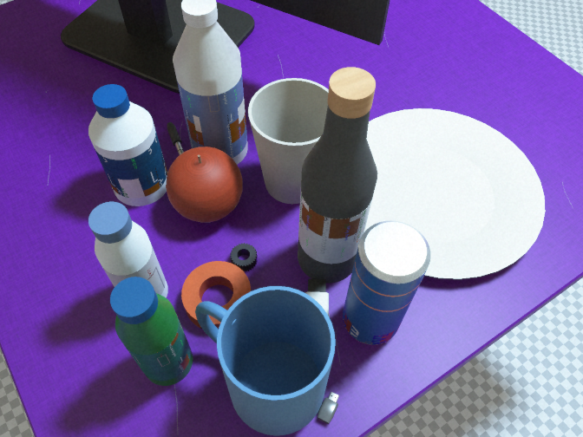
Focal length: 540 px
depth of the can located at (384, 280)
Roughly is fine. 38 centimeters
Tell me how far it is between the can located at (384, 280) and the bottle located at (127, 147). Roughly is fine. 27 centimeters
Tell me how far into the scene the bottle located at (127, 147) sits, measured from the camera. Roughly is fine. 50 centimeters
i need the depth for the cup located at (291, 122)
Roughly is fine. 56 centimeters
